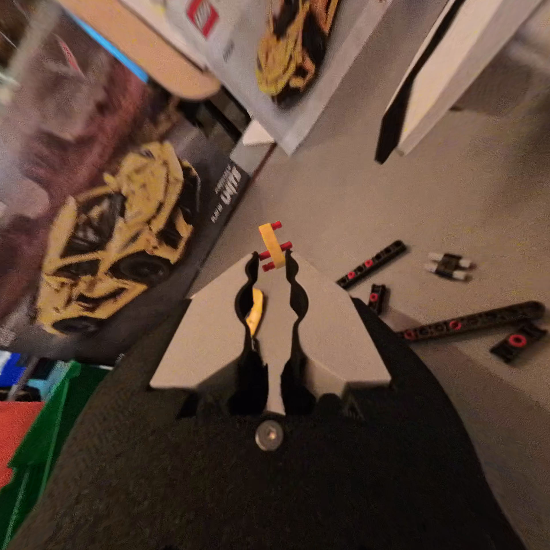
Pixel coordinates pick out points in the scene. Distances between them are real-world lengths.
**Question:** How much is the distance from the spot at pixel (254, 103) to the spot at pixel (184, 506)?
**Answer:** 35.5 centimetres

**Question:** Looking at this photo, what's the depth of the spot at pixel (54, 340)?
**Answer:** 31.6 centimetres

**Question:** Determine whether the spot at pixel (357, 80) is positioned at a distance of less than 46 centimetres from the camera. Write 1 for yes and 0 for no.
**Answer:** 1

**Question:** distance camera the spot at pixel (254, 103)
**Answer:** 28.8 centimetres

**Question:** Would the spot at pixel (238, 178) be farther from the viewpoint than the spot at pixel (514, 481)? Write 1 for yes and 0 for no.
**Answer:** 1

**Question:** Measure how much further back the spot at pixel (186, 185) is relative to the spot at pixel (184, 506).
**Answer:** 30.6 centimetres

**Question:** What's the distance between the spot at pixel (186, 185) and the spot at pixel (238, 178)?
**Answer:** 8.7 centimetres

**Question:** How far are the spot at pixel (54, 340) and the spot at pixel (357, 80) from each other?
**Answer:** 53.3 centimetres

